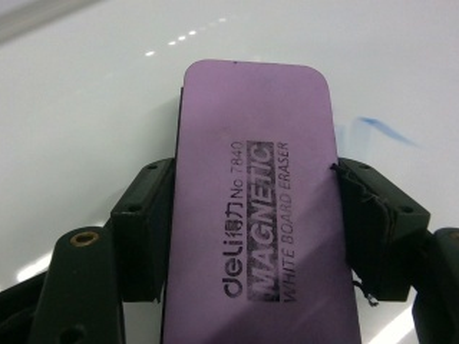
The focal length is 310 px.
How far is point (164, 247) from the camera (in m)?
0.08
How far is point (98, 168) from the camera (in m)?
0.13
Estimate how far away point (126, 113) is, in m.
0.14
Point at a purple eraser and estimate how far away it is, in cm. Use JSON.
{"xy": [260, 290], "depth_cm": 7.6}
